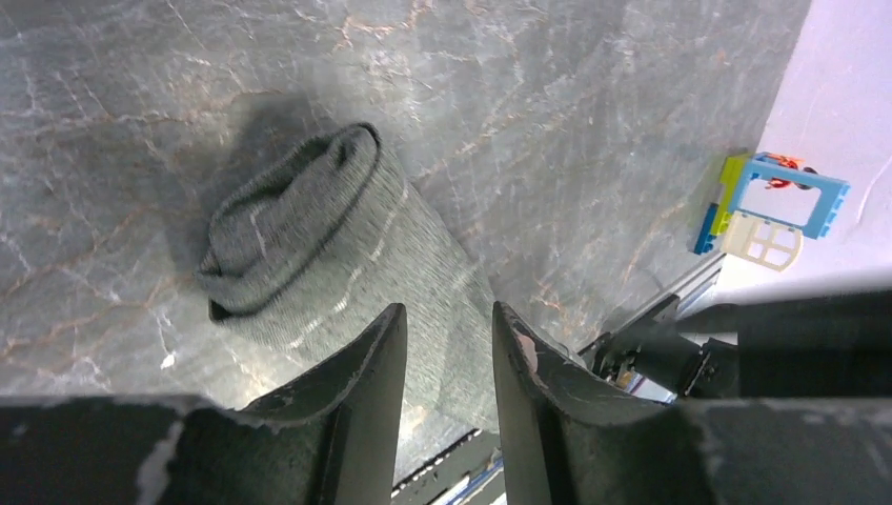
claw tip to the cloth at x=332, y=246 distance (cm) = 4.4
